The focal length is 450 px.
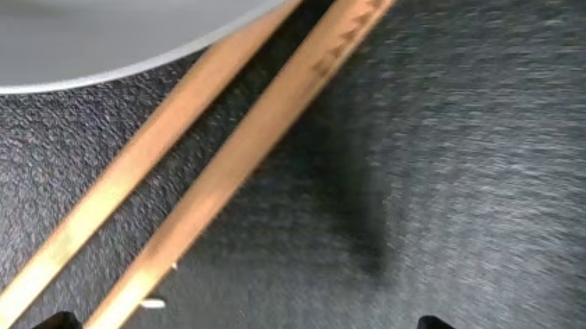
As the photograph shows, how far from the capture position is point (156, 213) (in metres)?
0.108

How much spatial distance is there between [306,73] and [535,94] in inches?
1.80

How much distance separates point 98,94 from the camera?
98 millimetres

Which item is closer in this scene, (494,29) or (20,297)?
(494,29)

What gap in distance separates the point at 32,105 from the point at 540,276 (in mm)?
125

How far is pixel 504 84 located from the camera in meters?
0.095

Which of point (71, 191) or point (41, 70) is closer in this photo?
point (41, 70)

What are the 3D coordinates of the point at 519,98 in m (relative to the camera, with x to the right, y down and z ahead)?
(0.045, -0.013, 0.096)

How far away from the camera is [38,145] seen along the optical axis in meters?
0.103

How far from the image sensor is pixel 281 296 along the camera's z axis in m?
0.115

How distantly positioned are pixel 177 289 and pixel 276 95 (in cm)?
5.8

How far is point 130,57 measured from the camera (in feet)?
0.257

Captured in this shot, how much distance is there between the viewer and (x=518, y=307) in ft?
0.374

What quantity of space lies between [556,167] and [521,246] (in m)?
0.019

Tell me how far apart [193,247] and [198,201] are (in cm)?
1.5

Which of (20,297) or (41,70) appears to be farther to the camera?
(20,297)

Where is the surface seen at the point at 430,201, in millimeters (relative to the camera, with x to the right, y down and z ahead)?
(30, 8, 105)

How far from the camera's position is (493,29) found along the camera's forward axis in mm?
92

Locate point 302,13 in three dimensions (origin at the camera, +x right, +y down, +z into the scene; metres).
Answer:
(0.002, -0.030, 0.091)

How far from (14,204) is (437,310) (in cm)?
11.0

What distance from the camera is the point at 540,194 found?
0.104m
